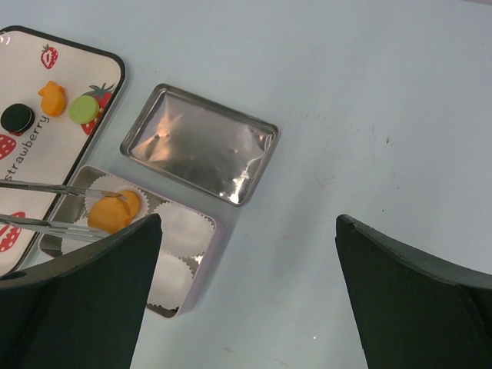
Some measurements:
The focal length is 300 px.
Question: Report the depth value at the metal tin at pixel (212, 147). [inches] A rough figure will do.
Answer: ~16 inches.

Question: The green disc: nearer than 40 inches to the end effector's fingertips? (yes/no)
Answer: Yes.

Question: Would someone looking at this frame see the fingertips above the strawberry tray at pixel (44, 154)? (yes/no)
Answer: No.

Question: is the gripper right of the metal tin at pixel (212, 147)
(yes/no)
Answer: Yes.

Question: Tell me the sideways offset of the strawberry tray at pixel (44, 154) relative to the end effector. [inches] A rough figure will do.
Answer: 12 inches left.

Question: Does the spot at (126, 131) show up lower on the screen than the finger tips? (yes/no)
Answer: No.

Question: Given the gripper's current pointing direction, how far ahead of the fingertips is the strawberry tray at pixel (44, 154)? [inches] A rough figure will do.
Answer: ~9 inches.

